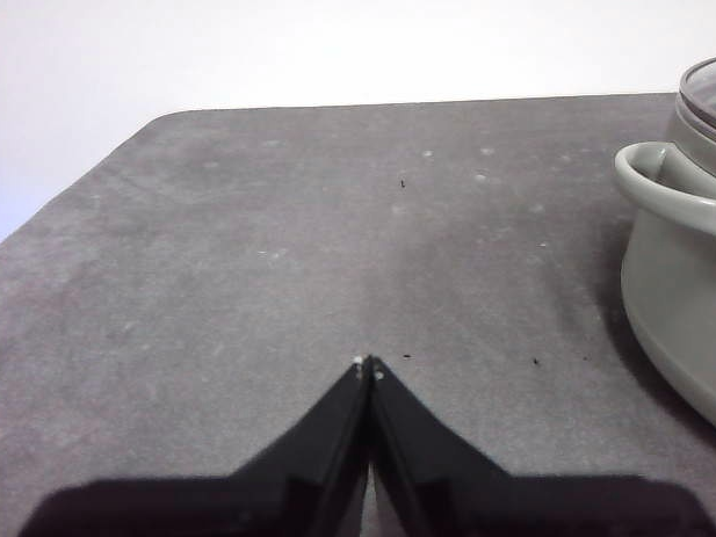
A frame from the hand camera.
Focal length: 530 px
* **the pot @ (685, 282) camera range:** 24.0 centimeters.
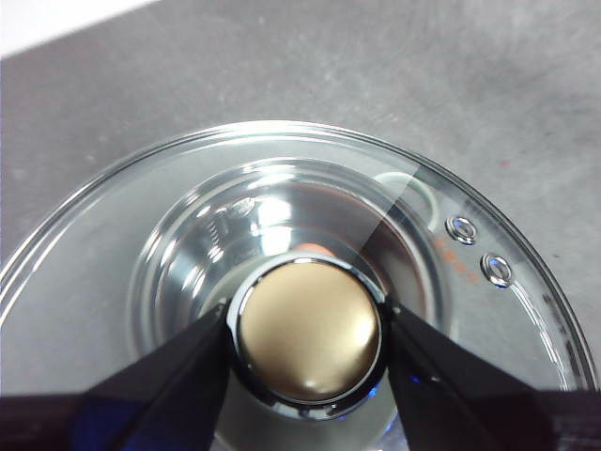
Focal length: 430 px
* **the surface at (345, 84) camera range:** 61.0 centimeters.
